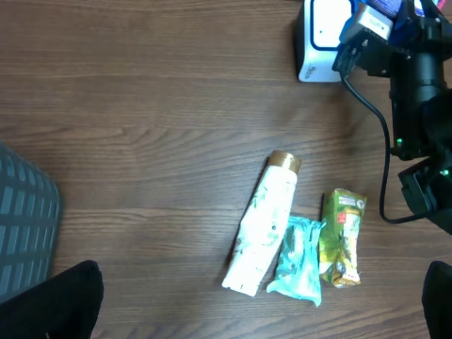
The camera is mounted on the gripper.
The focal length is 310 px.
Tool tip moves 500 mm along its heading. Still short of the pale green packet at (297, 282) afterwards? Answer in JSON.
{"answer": false}

